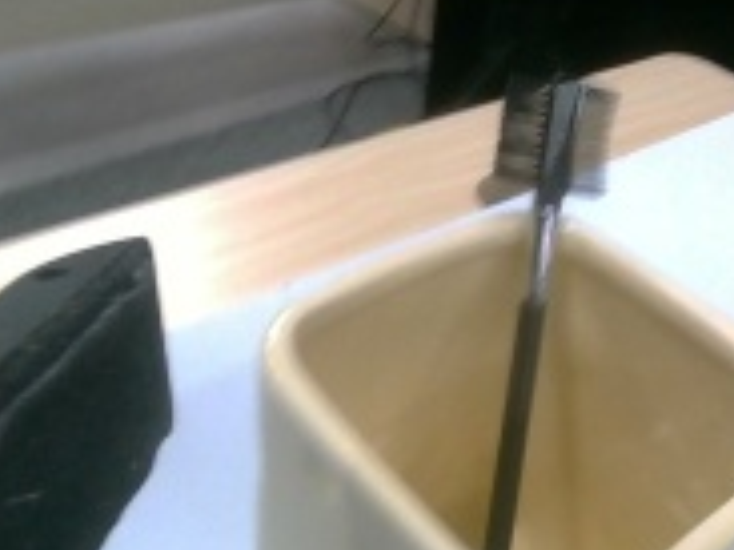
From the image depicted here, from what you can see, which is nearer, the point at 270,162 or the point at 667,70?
the point at 667,70

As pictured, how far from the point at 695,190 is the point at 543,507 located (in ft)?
0.784

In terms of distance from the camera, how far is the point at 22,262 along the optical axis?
1.190ft

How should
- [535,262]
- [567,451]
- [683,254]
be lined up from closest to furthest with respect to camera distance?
1. [535,262]
2. [567,451]
3. [683,254]

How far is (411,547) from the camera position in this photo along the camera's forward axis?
0.126m

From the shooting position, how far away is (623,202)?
0.396 metres

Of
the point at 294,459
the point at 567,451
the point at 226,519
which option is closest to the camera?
the point at 294,459

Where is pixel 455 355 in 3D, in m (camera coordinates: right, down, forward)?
(0.020, 0.018, 0.197)

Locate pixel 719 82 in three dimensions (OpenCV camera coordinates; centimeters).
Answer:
(23.7, -12.9, 55.3)

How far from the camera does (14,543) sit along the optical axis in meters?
0.071

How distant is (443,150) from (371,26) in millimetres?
1599

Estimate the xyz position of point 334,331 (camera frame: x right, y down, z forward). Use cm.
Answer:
(-0.5, 1.0, 16.6)

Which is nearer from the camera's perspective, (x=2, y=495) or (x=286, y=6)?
(x=2, y=495)

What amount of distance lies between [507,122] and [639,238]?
211mm

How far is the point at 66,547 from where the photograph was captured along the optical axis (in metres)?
0.079

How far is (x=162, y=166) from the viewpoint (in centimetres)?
159.9

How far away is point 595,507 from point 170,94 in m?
1.583

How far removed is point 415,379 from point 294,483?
0.050 meters

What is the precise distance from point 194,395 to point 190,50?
1.485m

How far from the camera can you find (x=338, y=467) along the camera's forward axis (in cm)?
13.5

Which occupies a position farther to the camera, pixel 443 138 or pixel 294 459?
pixel 443 138

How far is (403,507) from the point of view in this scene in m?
0.127

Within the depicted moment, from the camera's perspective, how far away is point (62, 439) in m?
0.077
